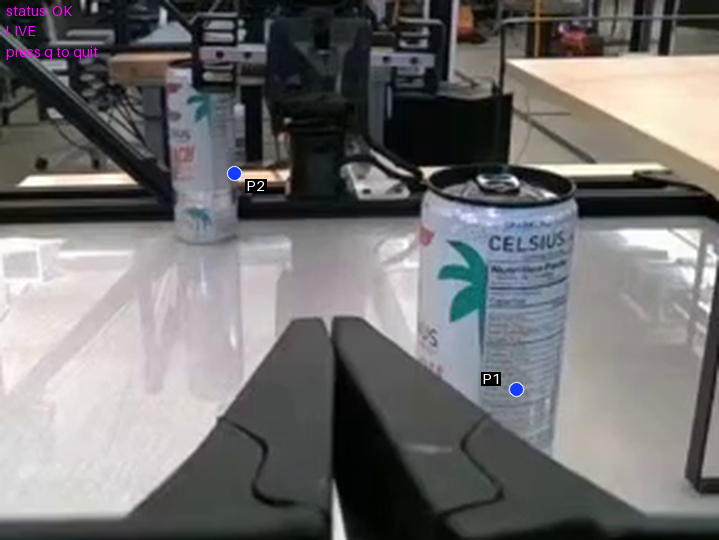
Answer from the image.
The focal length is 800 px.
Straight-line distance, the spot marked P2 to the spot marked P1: 42.6 centimeters.
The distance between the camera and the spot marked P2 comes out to 67.6 centimeters.
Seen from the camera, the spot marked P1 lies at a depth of 30.4 centimeters.
